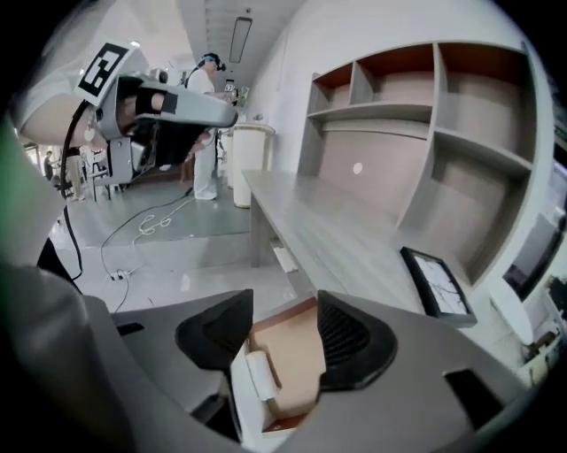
**Question:** What distance separates the surface at (179, 185) from the camera? In inches, please.
**Answer:** Roughly 63.7 inches.

**Question:** Range to the surface at (375, 278)? In inches, please.
**Answer:** The depth is 6.0 inches.

**Question:** Judge whether the surface at (277, 214) lies more than 8.6 inches away from the camera. Yes or no?
**Answer:** Yes.

